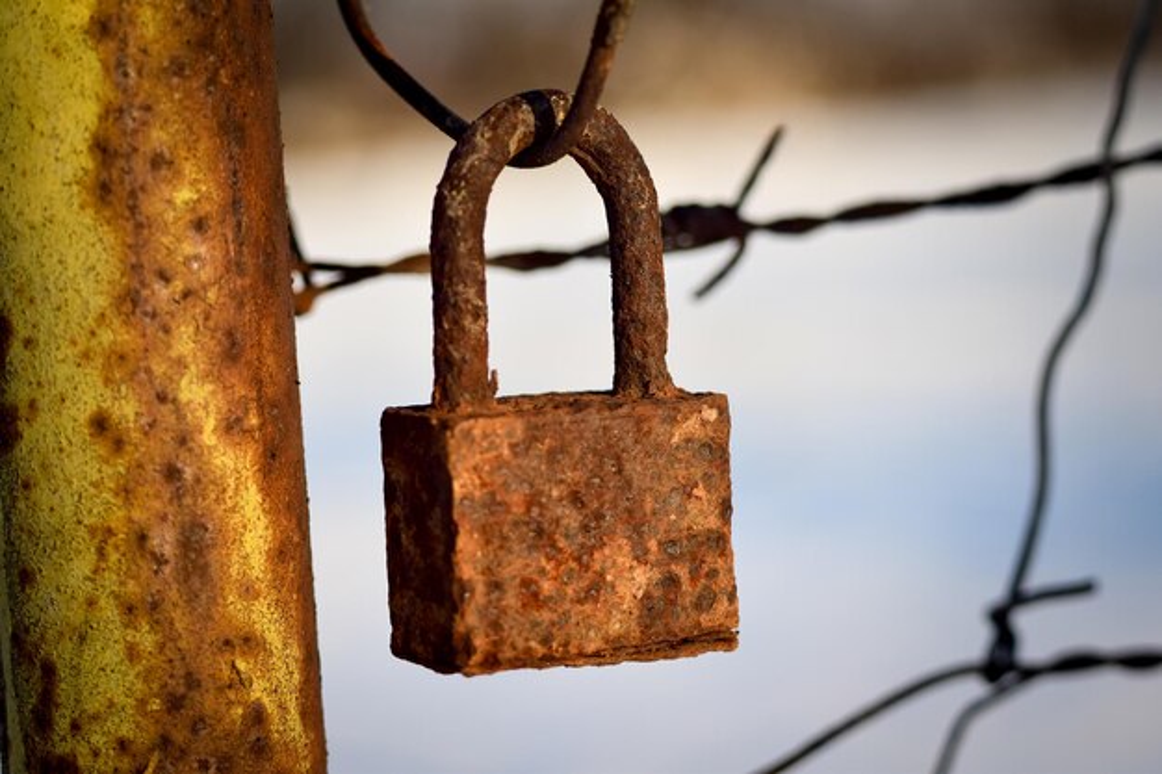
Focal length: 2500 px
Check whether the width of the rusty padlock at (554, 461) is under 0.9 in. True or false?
false
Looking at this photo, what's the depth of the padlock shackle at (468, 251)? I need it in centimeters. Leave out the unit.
28.6
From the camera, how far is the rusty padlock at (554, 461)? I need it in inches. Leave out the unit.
11.2
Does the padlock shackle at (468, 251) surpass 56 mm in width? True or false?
false
